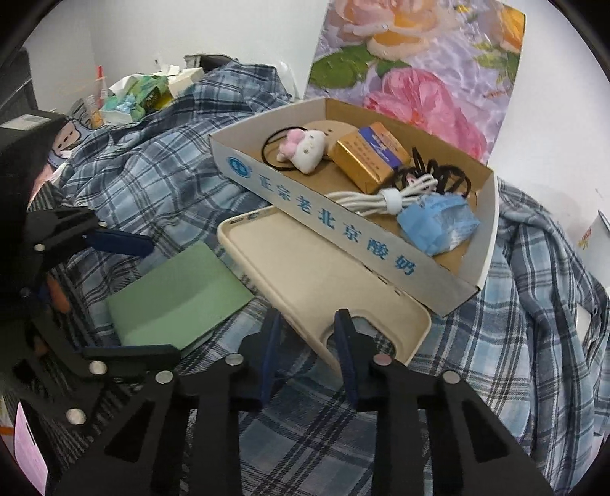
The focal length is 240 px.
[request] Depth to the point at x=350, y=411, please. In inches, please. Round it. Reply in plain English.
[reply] Approximately 4 inches.
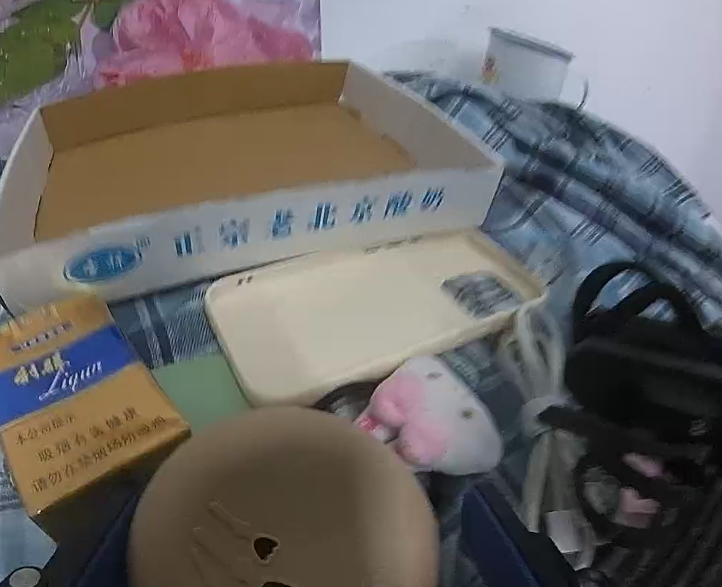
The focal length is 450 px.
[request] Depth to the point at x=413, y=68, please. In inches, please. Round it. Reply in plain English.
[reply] Approximately 20 inches.
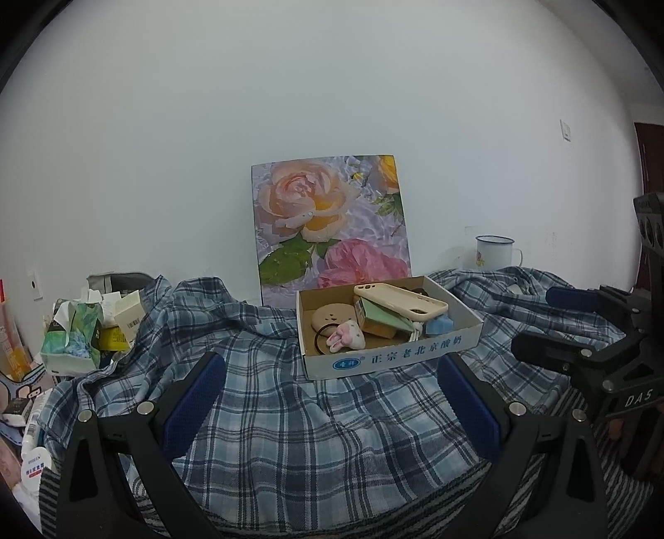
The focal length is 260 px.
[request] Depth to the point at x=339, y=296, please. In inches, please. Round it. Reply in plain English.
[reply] Approximately 17 inches.
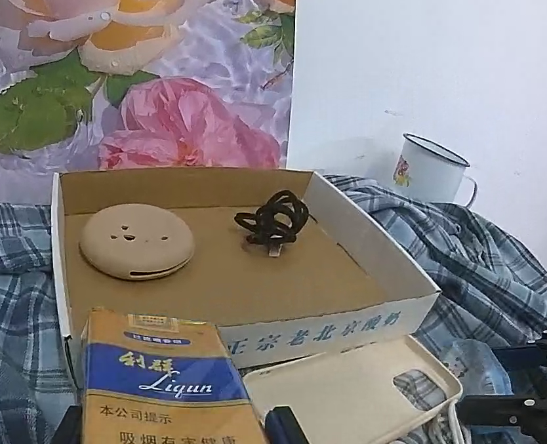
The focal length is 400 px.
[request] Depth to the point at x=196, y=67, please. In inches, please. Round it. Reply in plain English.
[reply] Approximately 14 inches.
